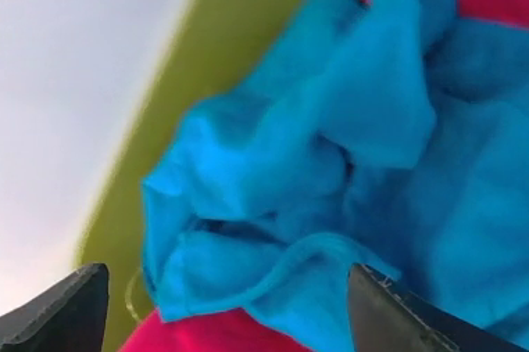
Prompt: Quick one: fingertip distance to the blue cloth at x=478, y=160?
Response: 112 mm.

